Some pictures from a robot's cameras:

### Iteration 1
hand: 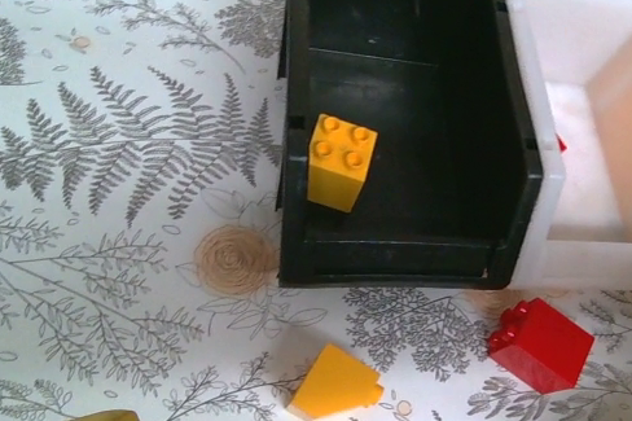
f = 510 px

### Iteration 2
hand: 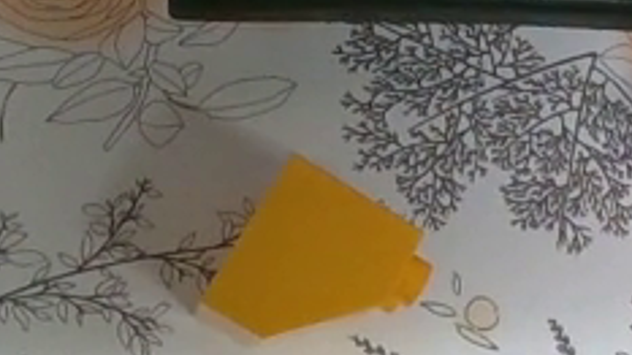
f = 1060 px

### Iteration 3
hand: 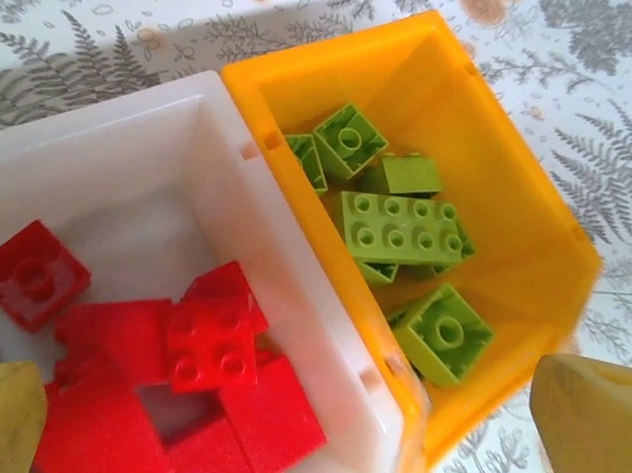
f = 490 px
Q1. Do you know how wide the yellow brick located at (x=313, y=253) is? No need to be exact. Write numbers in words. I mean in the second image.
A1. Twenty-nine millimetres

